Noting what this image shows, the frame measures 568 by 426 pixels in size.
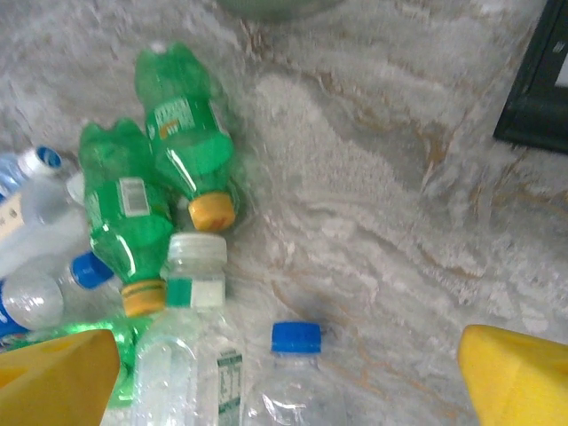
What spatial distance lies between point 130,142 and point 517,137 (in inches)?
10.82

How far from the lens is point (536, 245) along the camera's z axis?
0.198m

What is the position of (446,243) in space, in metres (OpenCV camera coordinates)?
(0.101, 0.019, 0.216)

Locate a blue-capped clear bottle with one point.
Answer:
(297, 382)

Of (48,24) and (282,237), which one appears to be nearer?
(282,237)

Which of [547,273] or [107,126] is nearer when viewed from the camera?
[547,273]

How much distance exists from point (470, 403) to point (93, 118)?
1.365 feet

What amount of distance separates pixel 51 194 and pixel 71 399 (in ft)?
0.936

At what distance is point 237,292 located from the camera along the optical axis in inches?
10.24

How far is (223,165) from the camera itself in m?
0.255

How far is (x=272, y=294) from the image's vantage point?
0.249m

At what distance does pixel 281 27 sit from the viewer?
1.006 feet

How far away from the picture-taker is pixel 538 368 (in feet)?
0.218

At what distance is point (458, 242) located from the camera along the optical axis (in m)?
0.214

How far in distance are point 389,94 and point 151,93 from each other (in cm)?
18.1

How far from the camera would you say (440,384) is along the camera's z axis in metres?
0.199

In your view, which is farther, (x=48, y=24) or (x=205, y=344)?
(x=48, y=24)

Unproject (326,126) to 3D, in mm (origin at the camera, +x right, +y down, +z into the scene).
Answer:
(32, -67, 267)
